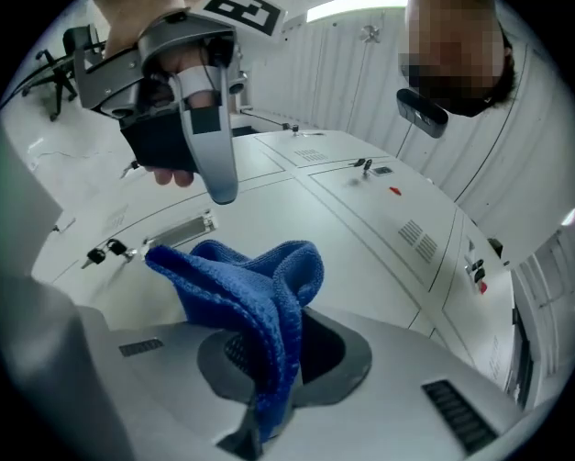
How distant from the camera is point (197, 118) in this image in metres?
0.064

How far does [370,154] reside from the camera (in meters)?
0.383

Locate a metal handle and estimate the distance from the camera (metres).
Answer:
[177, 234], 0.149 metres

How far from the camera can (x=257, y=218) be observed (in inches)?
6.80

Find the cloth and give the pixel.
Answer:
(260, 300)

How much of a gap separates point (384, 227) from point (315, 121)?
2434 mm

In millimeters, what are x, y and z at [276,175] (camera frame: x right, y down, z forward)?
(-20, -99, 241)

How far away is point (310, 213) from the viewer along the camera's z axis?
18.4 centimetres

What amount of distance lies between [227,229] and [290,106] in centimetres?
305.0

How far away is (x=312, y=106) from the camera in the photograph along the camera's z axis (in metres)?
1.748

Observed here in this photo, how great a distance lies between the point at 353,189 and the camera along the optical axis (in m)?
0.232

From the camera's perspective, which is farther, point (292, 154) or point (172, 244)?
point (292, 154)

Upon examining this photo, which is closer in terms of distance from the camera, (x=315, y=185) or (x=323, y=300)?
(x=323, y=300)

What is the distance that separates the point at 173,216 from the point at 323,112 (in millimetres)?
2381

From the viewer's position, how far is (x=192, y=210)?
0.175 m

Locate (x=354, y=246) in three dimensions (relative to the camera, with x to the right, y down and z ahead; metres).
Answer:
(0.080, 0.019, 0.155)

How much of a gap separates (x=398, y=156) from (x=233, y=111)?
4.615 meters

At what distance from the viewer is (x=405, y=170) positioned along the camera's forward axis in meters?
0.353

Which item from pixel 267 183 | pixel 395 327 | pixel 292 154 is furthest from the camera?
pixel 292 154
